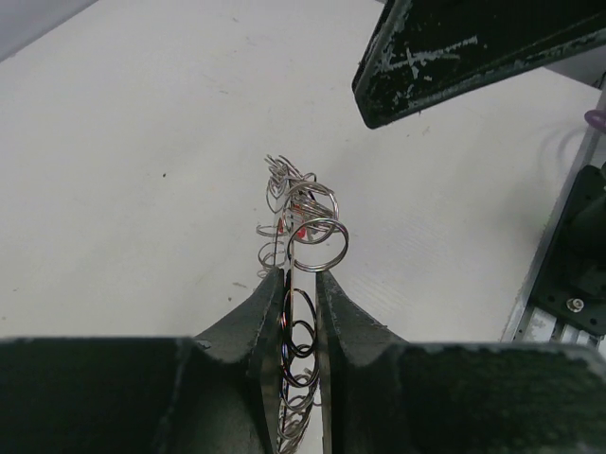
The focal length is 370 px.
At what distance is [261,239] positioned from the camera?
385mm

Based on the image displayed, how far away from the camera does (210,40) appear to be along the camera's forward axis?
52.8 centimetres

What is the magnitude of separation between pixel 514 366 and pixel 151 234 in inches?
15.56

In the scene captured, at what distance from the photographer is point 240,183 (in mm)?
417

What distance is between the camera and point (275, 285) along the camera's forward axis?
120mm

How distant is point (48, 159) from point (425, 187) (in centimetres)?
43.6

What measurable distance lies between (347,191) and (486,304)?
181 mm

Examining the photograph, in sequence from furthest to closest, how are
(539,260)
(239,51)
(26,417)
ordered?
(239,51), (539,260), (26,417)

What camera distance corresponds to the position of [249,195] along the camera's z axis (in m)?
0.410

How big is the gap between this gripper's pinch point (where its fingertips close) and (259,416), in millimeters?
87

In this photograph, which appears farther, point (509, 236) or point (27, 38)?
point (27, 38)

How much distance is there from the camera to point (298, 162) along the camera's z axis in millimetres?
431

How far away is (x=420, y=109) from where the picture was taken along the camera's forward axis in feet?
0.352

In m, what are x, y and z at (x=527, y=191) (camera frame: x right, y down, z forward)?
(0.255, -0.044, 0.417)

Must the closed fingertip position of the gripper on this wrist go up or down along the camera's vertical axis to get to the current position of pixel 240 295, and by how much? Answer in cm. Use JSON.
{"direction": "down", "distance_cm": 4.4}

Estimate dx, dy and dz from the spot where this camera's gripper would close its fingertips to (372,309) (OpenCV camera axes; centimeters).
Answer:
(6.6, 5.7, 20.4)

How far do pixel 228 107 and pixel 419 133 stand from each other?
0.241 m

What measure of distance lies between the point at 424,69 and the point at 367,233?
0.294 meters

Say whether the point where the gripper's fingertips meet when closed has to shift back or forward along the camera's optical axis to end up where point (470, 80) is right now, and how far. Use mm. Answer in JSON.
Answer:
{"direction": "back", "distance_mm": 48}

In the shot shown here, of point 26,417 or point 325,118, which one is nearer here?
point 26,417

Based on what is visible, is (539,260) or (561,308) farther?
(539,260)

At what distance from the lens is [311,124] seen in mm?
458

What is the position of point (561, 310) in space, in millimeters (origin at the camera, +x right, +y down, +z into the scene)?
(246, 76, 350)

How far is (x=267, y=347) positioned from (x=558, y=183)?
46.6 cm

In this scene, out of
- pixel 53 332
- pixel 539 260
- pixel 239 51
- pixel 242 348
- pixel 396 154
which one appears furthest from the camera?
pixel 239 51

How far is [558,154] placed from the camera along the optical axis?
17.40 inches

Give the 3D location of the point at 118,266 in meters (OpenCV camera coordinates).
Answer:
(-0.185, 0.036, 0.369)
